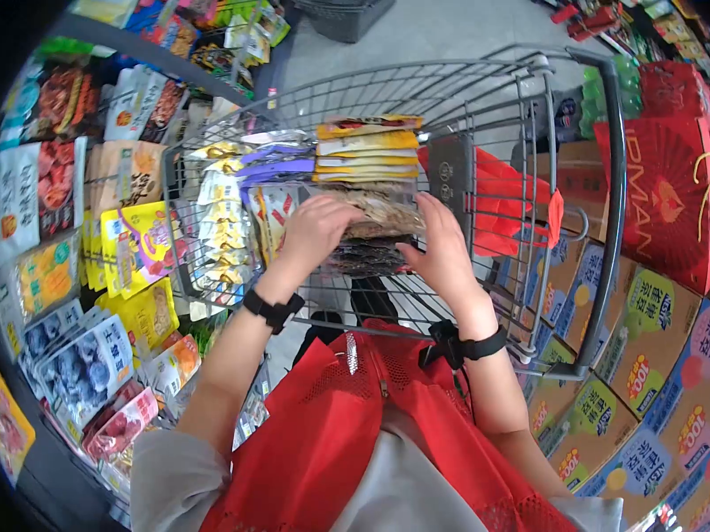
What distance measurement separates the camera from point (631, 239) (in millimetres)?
450

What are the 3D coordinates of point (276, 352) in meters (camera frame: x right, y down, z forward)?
(-0.450, 0.479, 1.453)

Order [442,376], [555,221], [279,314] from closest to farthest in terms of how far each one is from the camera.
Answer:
[555,221]
[279,314]
[442,376]

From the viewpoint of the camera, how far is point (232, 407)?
28.3 centimetres

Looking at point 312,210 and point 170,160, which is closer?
point 312,210

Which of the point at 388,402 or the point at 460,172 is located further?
the point at 460,172

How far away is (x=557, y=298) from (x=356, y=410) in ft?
2.56

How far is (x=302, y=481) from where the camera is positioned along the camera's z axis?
0.16 meters

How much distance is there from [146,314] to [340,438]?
0.65 metres

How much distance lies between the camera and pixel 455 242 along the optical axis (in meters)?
0.32

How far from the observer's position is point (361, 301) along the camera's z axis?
126.8 cm

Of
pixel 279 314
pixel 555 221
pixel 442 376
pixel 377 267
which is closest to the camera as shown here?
pixel 555 221

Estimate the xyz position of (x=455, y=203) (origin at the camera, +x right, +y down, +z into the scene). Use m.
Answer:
(0.192, -0.124, 0.495)

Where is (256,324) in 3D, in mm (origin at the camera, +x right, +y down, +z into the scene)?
(-125, 72, 325)

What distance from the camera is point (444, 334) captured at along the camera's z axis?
0.34m

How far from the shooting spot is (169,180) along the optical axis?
0.49m

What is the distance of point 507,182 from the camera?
0.39 m

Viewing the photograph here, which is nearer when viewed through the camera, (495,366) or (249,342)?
(495,366)

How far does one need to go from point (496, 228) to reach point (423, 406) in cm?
36.3

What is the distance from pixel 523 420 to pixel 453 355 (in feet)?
0.44

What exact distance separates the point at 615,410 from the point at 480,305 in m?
0.56

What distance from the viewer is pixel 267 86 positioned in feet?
3.02

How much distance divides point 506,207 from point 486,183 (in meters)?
0.06
